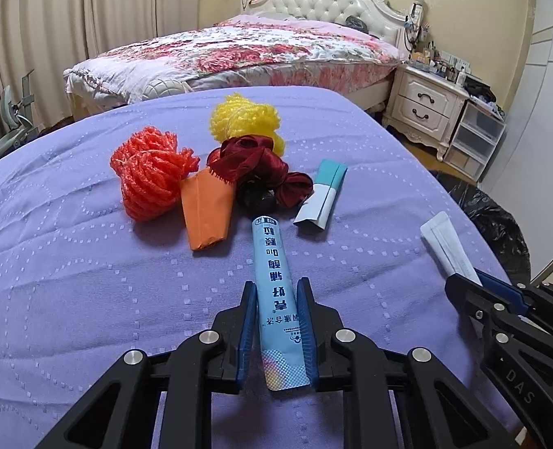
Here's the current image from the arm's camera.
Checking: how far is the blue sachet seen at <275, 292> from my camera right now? 11.2 centimetres.
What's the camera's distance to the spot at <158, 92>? 37.7 centimetres.
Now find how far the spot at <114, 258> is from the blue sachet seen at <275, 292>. 11.1 centimetres.
